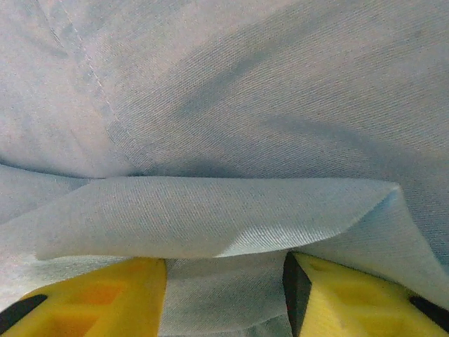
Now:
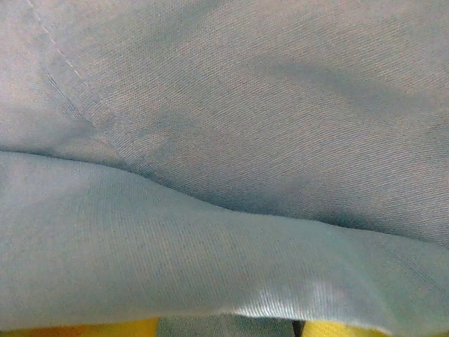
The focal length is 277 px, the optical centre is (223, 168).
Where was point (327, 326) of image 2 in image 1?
on the gripper
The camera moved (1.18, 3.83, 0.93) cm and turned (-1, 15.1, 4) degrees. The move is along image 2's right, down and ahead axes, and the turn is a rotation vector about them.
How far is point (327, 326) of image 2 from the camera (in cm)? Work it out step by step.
In image 1: it moves with the camera, so can't triangulate
Depth by eye ≈ 6.1 cm
